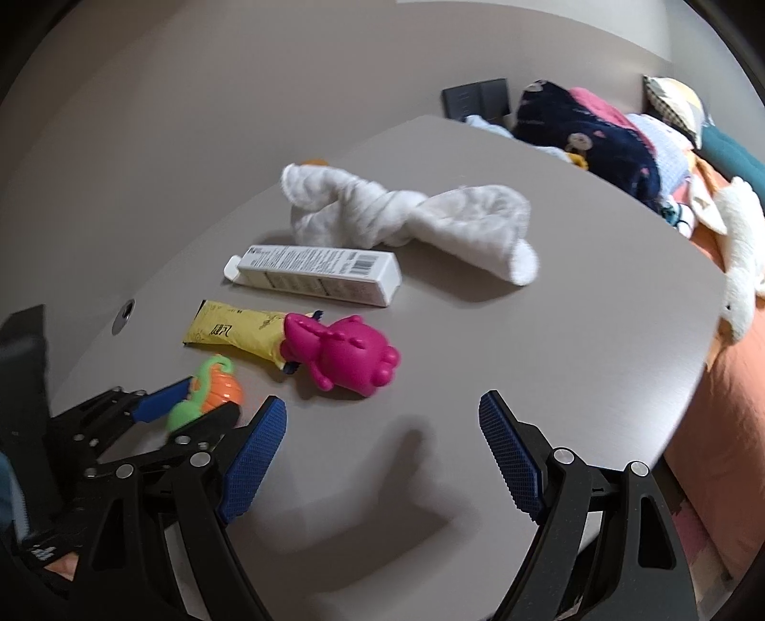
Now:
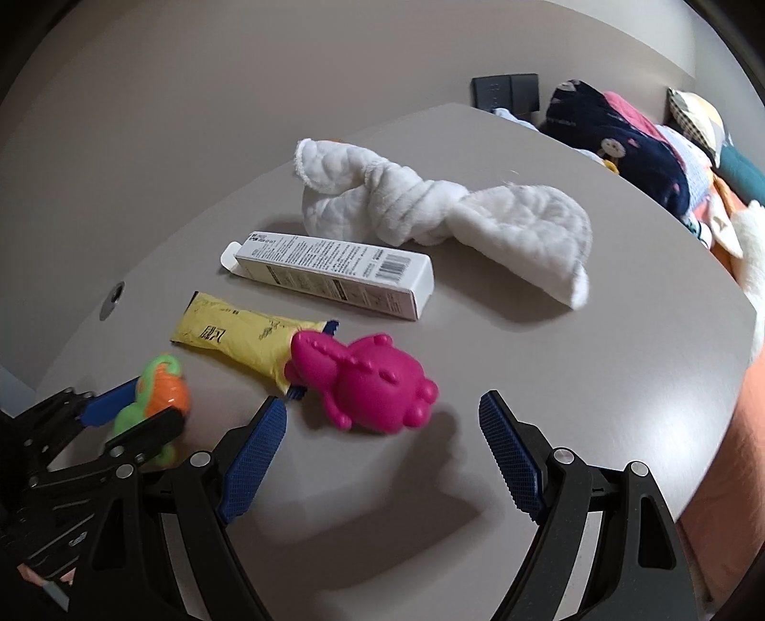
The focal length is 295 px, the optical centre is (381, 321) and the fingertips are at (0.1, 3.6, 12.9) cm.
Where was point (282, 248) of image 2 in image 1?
[276, 257]
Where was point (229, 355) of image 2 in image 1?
[236, 345]
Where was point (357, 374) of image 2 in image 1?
[334, 343]
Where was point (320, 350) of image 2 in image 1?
[305, 328]
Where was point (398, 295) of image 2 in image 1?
[368, 286]
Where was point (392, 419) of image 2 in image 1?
[363, 378]
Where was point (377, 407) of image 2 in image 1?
[351, 369]
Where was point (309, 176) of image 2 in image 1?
[294, 196]
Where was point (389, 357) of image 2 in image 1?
[358, 329]
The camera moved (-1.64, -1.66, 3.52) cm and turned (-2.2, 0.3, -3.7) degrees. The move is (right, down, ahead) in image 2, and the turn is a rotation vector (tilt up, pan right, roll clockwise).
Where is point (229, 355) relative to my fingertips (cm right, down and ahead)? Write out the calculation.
Match in image 1: (236, 345)
Lens distortion: large, but it has little effect on this depth
Without the rotation = (236, 345) rotated by (2.2, -0.3, 3.7) degrees = (233, 324)
Parallax in y = 324 − 355 = -31 px
Pixels from centre = 324 − 321 = 3 px
Depth = (focal length × move down − pixels from centre × move ahead) / parallax = (295 × (-1.66) − 3 × 3.52) / (-31) = (-489.7 − 10.56) / (-31) = -500.26 / (-31) = 16.1 cm
Right of the camera ≈ -9.2 cm
Down from the camera ≈ 2.1 cm
From the fingertips = (right, down, depth) − fingertips = (-9.2, 2.1, 16.1) − (0.1, 3.6, 12.9) = (-9.3, -1.5, 3.2) cm
Is that point where the fingertips would close? no
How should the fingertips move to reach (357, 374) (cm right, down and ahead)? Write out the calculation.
Match in image 1: (334, 343)
Lens distortion: small
Without the rotation = (334, 343) rotated by (2.2, -0.3, 3.7) degrees = (332, 329)
Parallax in y = 329 − 374 = -45 px
Pixels from centre = 329 − 321 = 8 px
Depth = (focal length × move down − pixels from centre × move ahead) / parallax = (295 × (-1.66) − 8 × 3.52) / (-45) = (-489.7 − 28.16) / (-45) = -517.86 / (-45) = 11.5 cm
Right of the camera = (x − centre x) × depth / focal length = (357 − 381) × 11.5 / 295 = -0.9 cm
Down from the camera = (y − centre y) × depth / focal length = (374 − 321) × 11.5 / 295 = 2.1 cm
From the fingertips = (right, down, depth) − fingertips = (-0.9, 2.1, 11.5) − (0.1, 3.6, 12.9) = (-1.0, -1.5, -1.4) cm
Is that point where the fingertips would close? no
